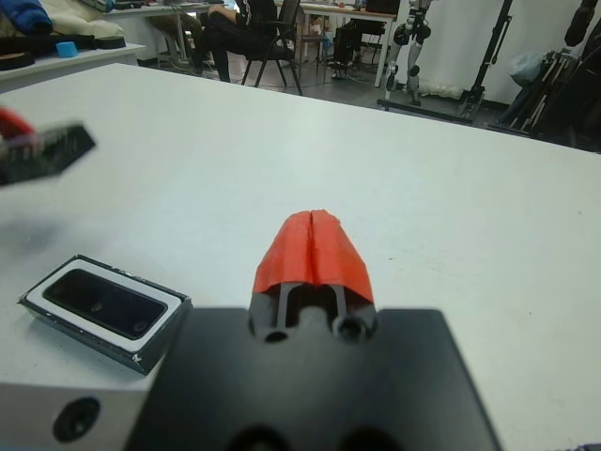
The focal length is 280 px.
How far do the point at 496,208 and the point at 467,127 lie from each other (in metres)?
0.267

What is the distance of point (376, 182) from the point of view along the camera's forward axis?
0.349m

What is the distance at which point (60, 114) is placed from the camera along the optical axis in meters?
0.475

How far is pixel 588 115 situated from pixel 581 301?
81.27 inches

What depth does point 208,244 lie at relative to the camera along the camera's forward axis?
9.98 inches

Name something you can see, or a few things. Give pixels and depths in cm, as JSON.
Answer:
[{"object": "box", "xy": [102, 308], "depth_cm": 18.1}]

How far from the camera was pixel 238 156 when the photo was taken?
0.385m

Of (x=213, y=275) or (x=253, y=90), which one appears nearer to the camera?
(x=213, y=275)

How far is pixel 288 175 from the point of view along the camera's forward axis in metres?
0.352

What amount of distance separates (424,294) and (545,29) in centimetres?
310.1

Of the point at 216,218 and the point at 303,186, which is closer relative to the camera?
the point at 216,218

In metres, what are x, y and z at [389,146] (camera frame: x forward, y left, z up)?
(0.433, -0.123, 0.150)

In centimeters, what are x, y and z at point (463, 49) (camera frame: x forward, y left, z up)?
(244.2, -135.4, 171.0)

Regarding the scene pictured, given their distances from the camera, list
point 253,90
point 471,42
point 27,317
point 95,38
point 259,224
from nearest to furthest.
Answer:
point 27,317 < point 259,224 < point 253,90 < point 95,38 < point 471,42

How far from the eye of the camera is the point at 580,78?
4.665ft

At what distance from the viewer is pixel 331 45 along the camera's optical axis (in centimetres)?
306.0

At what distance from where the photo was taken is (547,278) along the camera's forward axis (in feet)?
0.792

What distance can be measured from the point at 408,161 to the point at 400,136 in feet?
0.289
